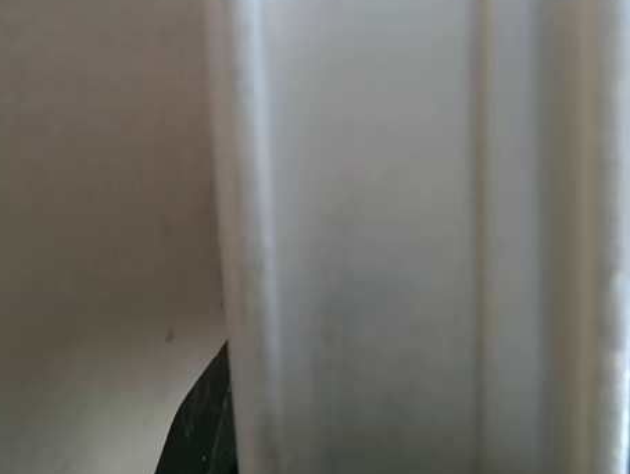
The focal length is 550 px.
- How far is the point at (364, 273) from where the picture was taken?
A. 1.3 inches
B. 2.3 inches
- B
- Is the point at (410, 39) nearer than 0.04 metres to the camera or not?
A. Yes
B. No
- B
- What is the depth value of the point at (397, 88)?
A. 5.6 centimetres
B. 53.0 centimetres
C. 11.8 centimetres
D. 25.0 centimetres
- A
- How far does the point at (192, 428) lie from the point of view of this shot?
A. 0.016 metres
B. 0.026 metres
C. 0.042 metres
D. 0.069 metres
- D
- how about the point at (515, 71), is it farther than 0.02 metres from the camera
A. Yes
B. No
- A
